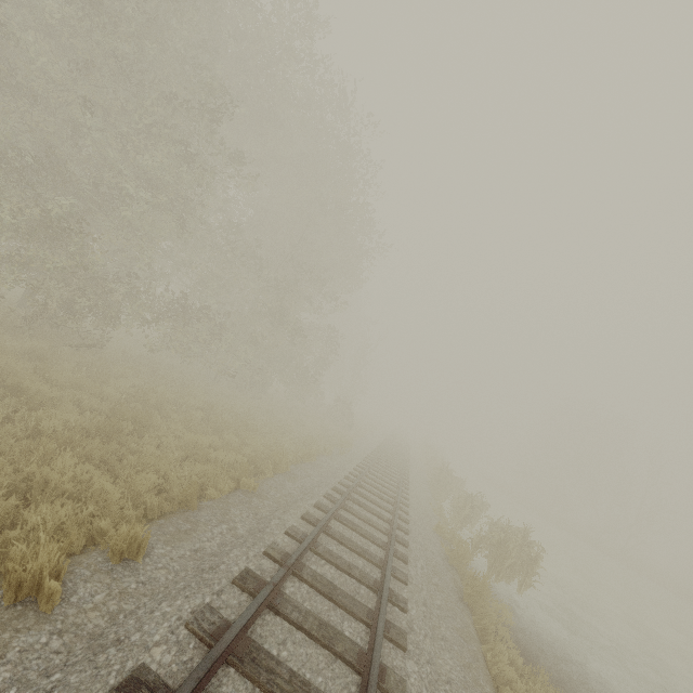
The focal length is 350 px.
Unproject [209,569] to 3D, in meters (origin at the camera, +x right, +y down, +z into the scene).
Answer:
(-1.86, 3.02, 4.71)

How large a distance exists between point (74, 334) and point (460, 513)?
1760cm

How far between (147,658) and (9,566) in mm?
1534

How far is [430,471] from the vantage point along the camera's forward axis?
84.6 ft

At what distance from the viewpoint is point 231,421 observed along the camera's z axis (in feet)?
44.1

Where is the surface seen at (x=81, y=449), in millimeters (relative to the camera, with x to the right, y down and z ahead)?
(-4808, 1878, 6293)

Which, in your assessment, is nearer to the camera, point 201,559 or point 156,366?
point 201,559

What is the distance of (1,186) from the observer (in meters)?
10.1

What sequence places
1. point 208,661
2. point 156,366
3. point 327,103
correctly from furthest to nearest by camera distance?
point 327,103
point 156,366
point 208,661

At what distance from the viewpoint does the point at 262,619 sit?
4230 millimetres

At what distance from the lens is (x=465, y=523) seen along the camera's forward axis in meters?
16.2

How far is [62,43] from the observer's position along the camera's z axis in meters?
10.2

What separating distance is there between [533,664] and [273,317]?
16.4 meters

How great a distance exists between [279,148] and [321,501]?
680 inches

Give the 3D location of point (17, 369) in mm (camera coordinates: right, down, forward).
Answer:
(-7654, 542, 8070)

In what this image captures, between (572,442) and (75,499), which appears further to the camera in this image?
(572,442)

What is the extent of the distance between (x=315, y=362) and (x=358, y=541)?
17.9 metres

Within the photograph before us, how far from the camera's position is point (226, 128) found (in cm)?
1556

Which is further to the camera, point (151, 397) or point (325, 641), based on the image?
point (151, 397)

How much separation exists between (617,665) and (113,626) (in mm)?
14228

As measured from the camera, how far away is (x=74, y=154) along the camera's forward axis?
1127cm

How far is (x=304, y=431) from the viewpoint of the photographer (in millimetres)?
18328

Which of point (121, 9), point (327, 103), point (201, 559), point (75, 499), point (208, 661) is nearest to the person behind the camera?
point (208, 661)
